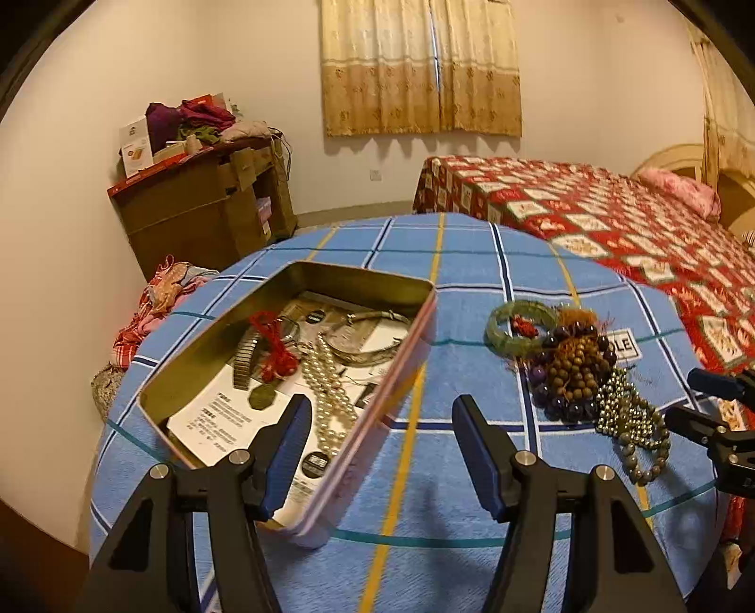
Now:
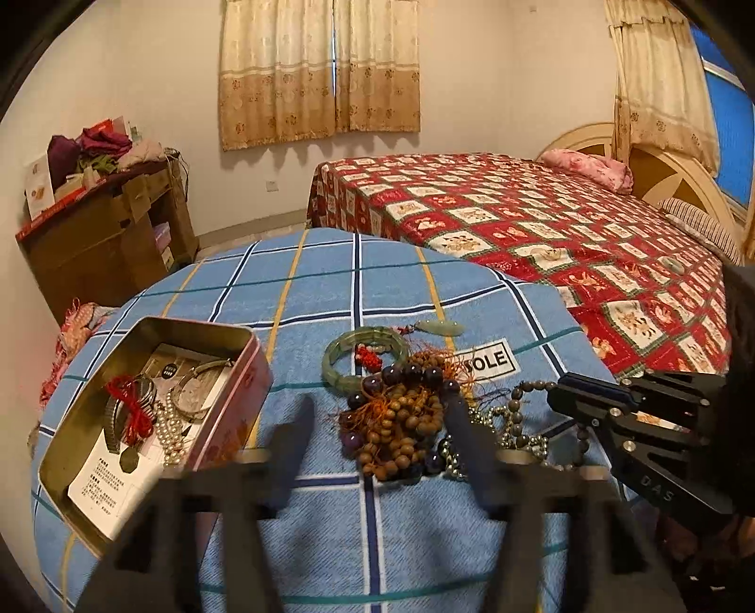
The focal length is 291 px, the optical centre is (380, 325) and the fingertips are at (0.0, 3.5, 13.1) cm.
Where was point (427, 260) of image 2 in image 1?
[560, 254]
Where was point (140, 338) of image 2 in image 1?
[286, 281]
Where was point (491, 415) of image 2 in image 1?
[623, 388]
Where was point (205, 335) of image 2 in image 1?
[365, 286]
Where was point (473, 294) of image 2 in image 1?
[602, 288]
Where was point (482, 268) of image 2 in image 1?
[606, 268]
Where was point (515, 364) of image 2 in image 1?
[637, 350]
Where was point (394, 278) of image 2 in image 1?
[534, 265]
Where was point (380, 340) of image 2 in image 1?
[532, 314]
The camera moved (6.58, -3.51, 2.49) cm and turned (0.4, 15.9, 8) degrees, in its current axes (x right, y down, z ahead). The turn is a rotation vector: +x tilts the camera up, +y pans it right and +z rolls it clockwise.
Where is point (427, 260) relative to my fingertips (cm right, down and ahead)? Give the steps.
Match in image 1: (560, 254)
Lens distortion: too large to triangulate
Estimated depth ~ 34.0 cm
Right of the camera ~ 5.6 cm
Down from the camera ~ -7.8 cm
Offset = (right, down, depth) - fingertips = (5.6, -7.8, 34.0) - (0.0, 3.5, 13.1) = (5.6, -11.3, 20.9) cm
If I closed now, would that point be between the fingertips? no
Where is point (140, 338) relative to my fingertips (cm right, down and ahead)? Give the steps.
Match in image 1: (286, 281)
Lens distortion: too large to triangulate
Estimated depth ~ 21.0 cm
Right of the camera ~ -23.3 cm
Down from the camera ~ 1.3 cm
Offset = (right, down, depth) - fingertips = (-23.3, 1.3, 21.0) - (0.0, 3.5, 13.1) = (-23.3, -2.2, 7.9) cm
If I closed now, would that point be between the fingertips? no
